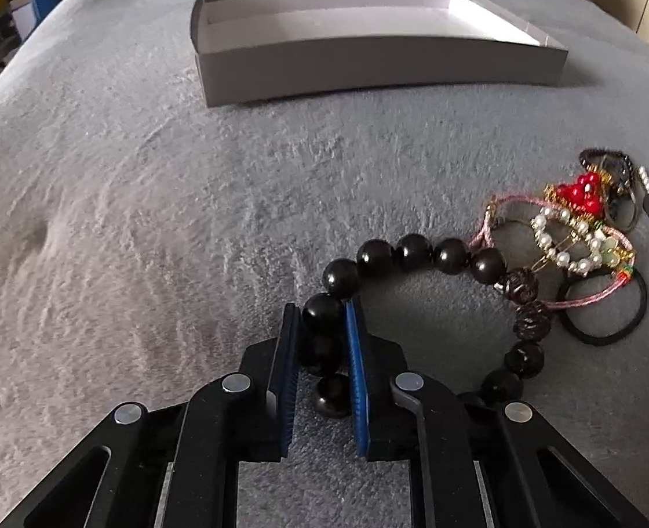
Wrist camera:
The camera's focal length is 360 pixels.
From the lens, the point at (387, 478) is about 9.3 cm away.
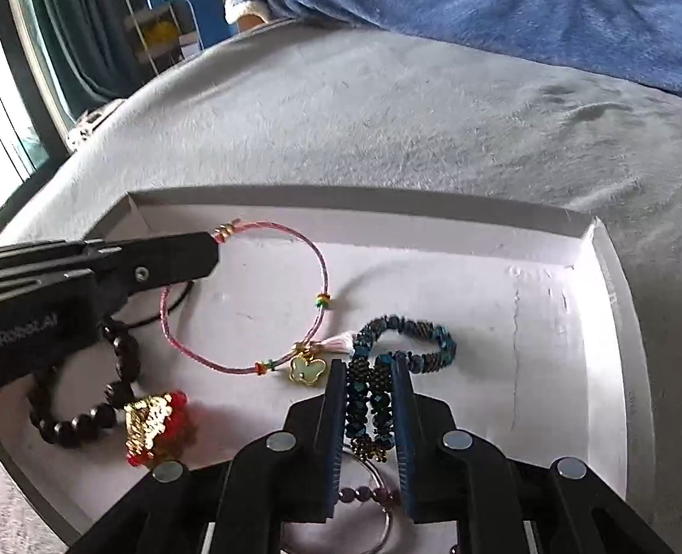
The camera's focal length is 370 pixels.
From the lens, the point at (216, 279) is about 20.2 cm away.
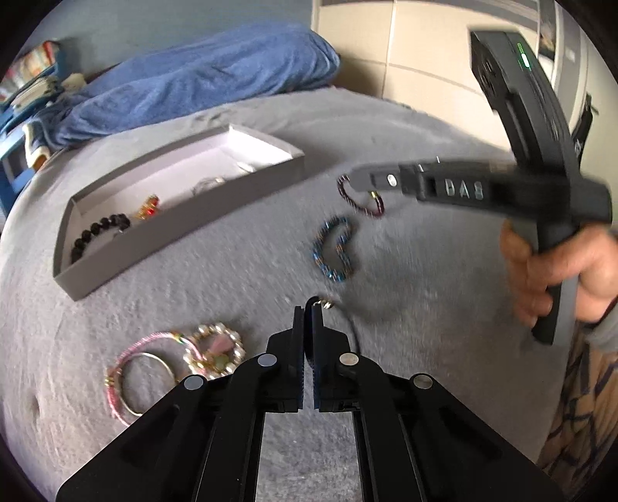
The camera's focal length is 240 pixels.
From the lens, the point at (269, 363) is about 7.5 cm away.
